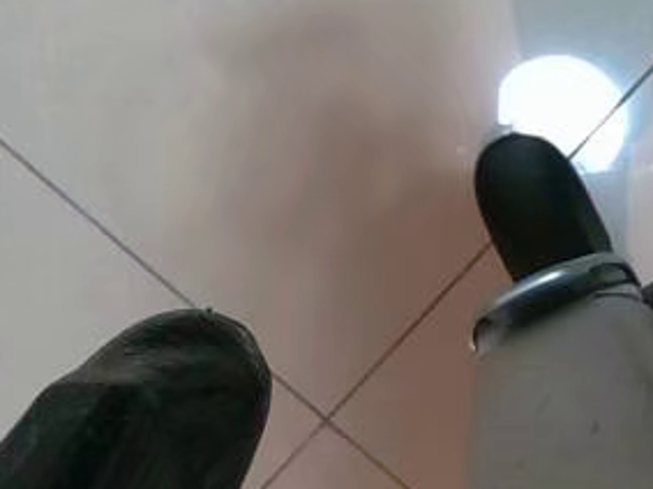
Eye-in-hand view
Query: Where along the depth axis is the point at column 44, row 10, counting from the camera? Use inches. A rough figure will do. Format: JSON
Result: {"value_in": 26}
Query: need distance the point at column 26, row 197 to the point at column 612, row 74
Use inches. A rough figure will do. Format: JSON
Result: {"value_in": 16}
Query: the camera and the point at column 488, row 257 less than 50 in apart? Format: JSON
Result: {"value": true}
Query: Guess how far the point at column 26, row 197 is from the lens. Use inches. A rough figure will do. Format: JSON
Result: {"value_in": 27}
